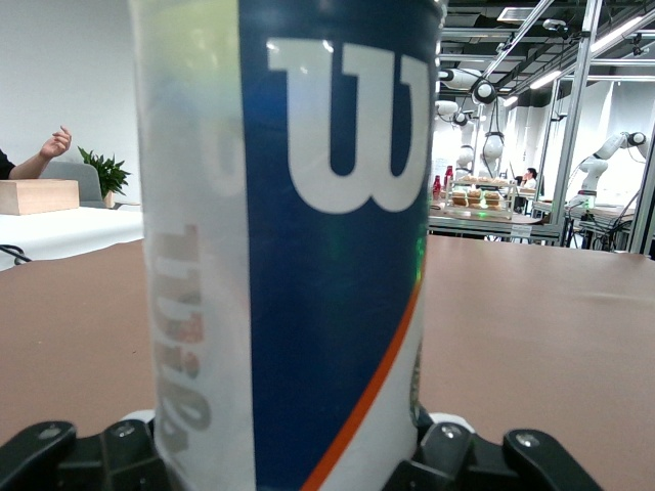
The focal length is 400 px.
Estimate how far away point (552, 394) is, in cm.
33.1
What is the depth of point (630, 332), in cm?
48.4
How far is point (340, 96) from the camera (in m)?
0.070
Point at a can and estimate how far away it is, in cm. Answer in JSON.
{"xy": [285, 109], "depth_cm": 6.9}
